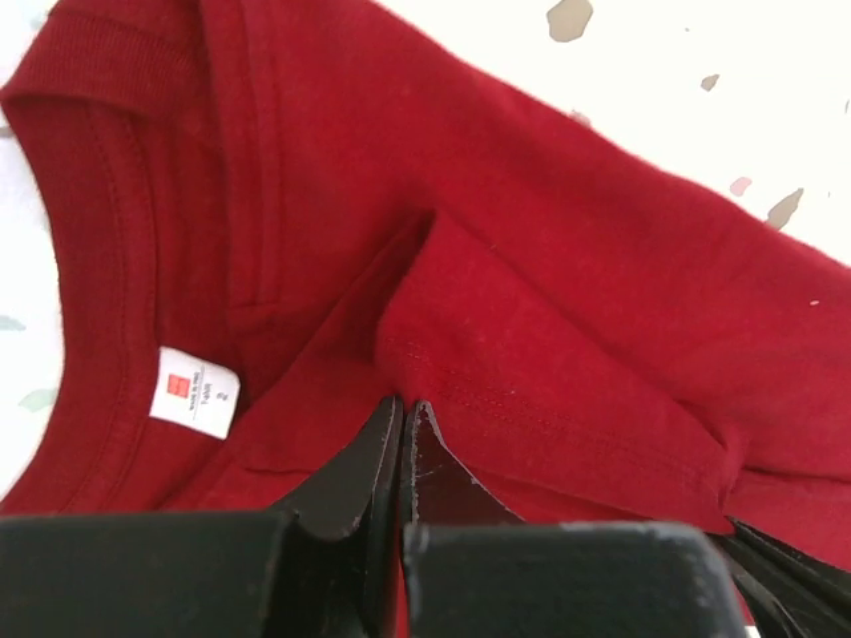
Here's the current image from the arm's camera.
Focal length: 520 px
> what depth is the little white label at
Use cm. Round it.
16 cm
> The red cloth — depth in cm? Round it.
15 cm
